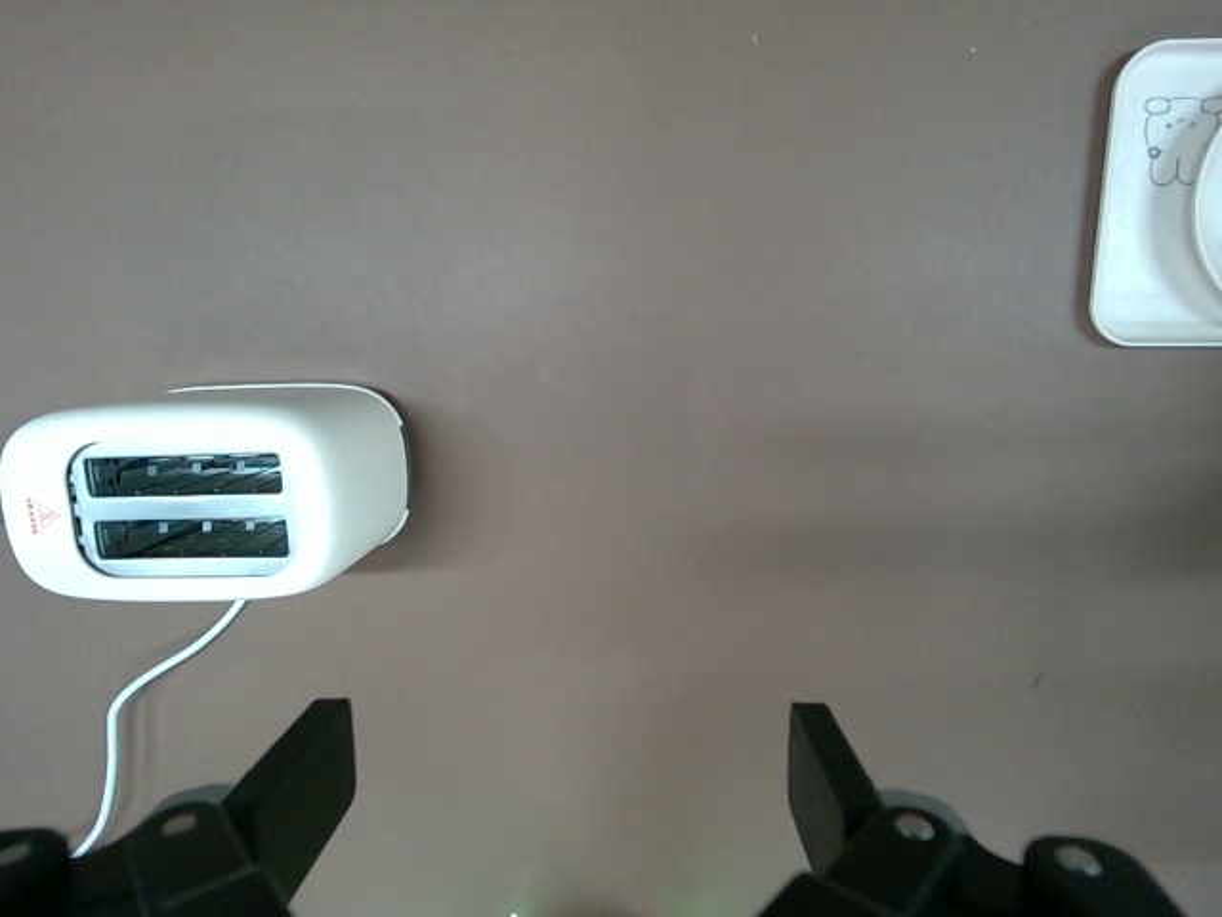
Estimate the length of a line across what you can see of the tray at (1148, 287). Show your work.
Physical size ≈ 22.1 cm
Edges: (1155, 44), (1155, 346)
Size in pixels = 346 − 44 = 302 px
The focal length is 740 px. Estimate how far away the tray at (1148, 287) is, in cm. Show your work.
Depth = focal length × physical size ÷ size in pixels = 740 × 22.1 ÷ 302 = 54.2 cm
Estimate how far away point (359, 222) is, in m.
0.588
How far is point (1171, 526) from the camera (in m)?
0.608
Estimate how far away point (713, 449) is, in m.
0.610
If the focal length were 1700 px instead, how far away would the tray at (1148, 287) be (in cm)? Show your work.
Depth = focal length × physical size ÷ size in pixels = 1700 × 22.1 ÷ 302 = 124.4 cm
